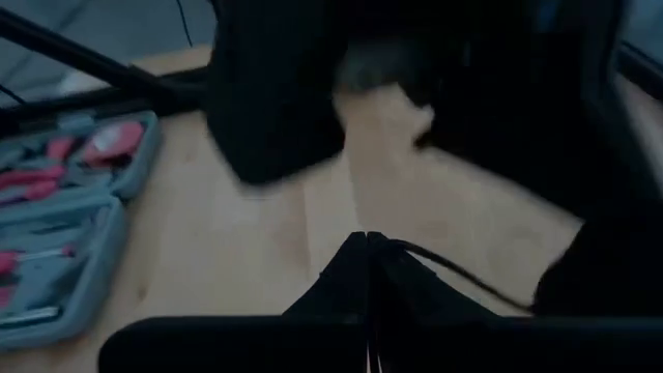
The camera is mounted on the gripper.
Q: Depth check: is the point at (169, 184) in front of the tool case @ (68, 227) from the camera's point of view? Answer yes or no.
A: No
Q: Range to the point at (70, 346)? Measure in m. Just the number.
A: 0.243
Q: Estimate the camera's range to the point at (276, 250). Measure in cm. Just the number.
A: 27.3
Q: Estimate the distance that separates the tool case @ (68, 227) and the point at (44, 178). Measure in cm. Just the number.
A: 8.7
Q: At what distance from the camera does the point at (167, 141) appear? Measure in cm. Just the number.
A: 39.1
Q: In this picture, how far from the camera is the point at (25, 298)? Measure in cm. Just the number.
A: 25.2
